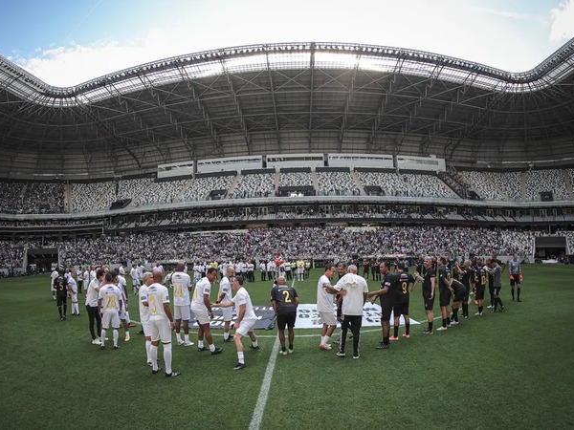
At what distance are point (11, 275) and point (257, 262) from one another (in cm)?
3265

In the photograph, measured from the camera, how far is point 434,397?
235 inches

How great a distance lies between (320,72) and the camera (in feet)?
136

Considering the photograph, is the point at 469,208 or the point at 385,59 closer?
the point at 385,59

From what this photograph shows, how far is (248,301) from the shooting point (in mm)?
8478

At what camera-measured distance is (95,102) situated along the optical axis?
4550 cm

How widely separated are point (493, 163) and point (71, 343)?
6702 cm

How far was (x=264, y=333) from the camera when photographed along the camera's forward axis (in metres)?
10.9

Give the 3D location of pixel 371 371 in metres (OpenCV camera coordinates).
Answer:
(1.68, 3.11, 7.34)

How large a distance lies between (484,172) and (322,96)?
3345 centimetres

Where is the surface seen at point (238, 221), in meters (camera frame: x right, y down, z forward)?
(-6.68, 0.85, 50.76)

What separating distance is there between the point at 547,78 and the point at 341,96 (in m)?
23.9

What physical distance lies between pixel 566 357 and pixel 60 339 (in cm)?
1309

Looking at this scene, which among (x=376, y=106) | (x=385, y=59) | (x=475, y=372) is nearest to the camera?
(x=475, y=372)

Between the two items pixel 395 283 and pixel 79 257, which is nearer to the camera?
pixel 395 283

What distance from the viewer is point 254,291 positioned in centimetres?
2096

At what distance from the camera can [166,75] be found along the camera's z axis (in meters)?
41.4

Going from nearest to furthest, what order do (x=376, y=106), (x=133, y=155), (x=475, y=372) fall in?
(x=475, y=372) < (x=376, y=106) < (x=133, y=155)

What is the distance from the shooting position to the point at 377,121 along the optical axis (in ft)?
167

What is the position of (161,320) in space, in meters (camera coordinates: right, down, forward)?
(-2.53, 2.12, 7.38)

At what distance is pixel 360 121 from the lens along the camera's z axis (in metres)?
52.1

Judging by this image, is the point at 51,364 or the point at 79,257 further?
the point at 79,257

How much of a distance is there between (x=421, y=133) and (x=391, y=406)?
57.0 meters
